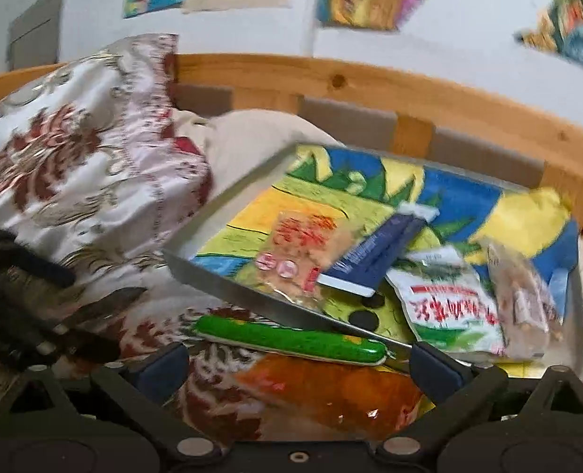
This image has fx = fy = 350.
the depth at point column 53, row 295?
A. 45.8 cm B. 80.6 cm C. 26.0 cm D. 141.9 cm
C
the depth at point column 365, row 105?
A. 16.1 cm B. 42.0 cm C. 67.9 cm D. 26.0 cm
B
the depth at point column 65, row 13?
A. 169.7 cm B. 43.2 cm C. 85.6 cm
C
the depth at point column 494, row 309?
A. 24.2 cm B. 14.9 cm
A
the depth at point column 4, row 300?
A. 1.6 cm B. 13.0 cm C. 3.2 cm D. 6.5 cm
B
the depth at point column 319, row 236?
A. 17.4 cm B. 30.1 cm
B
